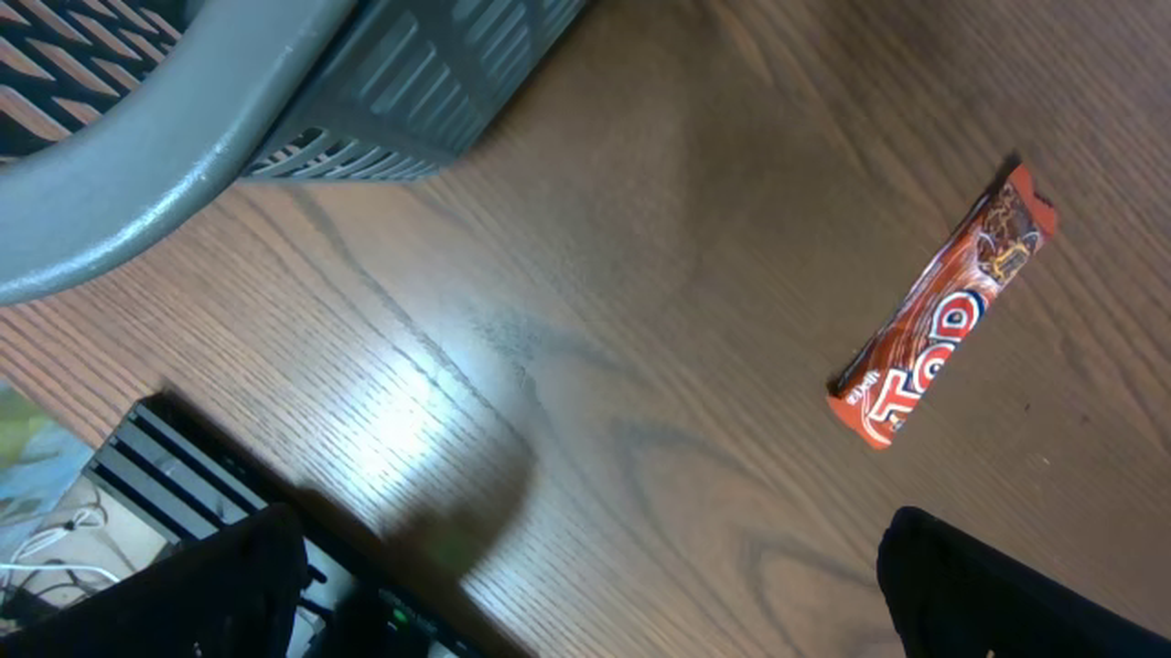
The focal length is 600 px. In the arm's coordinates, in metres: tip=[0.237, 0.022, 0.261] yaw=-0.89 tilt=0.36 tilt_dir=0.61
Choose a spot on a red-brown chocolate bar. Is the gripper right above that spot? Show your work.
Red-brown chocolate bar: at (1007, 227)
Going straight down, the gripper lands at: (576, 339)
Error right in the image ~ 0.253 m
Error up in the image ~ 0.071 m
Image right, in the arm's axes = (cos(yaw), sin(yaw)) = (cos(-0.89), sin(-0.89)) = (0.629, -0.777)
Image up, in the arm's axes = (-sin(yaw), cos(yaw)) = (0.777, 0.629)
Move = error right * image right + error up * image up = 0.253 * (0.629, -0.777) + 0.071 * (0.777, 0.629) = (0.214, -0.152) m
Goal = tip + move = (0.237, 0.022) + (0.214, -0.152) = (0.451, -0.130) m
Distance to move = sqrt(0.214**2 + (-0.152)**2) = 0.262 m
Lined up (within 0.02 m)? 0.262 >= 0.02, so no
